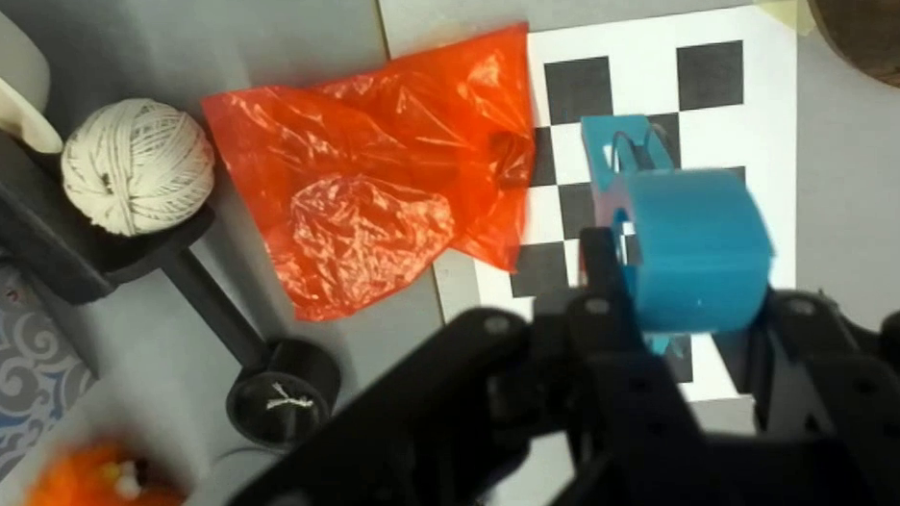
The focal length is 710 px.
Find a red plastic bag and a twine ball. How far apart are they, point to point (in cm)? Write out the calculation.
Red plastic bag: pixel (378, 159), depth: about 43.3 cm
Twine ball: pixel (138, 152), depth: about 39.0 cm
Gap across the image: about 12.4 cm
Depth gap = 43.3 - 39.0 = 4.3 cm
Distance = sqrt(gap across the image^2 + depth gap^2) = sqrt(12.4^2 + 4.3^2) = 13.1 cm
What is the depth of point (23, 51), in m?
0.383
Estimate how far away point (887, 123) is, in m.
0.436
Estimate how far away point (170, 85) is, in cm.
44.4
